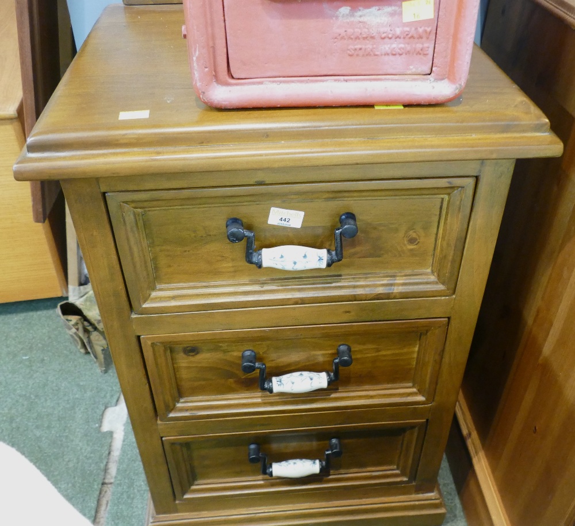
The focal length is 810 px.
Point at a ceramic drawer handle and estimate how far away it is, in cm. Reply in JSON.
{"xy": [293, 251], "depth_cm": 82.7}
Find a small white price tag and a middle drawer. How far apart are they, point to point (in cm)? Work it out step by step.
Small white price tag: pixel (286, 217), depth ≈ 82.8 cm
Middle drawer: pixel (293, 368), depth ≈ 97.6 cm
Difference across the image ≈ 17.4 cm
Depth difference = 97.6 - 82.8 = 14.8 cm
Distance = √(difference across the image² + depth difference²) = √(17.4² + 14.8²) = 22.8 cm
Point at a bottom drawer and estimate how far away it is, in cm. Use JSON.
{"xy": [251, 489], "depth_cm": 111.4}
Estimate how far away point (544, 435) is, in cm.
97.7
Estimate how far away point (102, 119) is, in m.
0.78
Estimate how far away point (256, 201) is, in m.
0.82
